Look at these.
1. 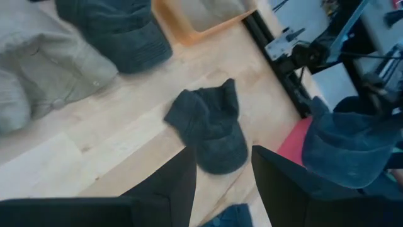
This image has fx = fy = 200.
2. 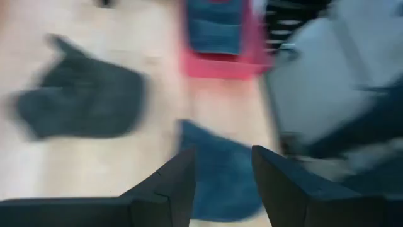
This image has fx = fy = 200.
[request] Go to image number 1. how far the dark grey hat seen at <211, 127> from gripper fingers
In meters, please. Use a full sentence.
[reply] The gap from the gripper tips to the dark grey hat seen at <211, 127> is around 0.289 meters.
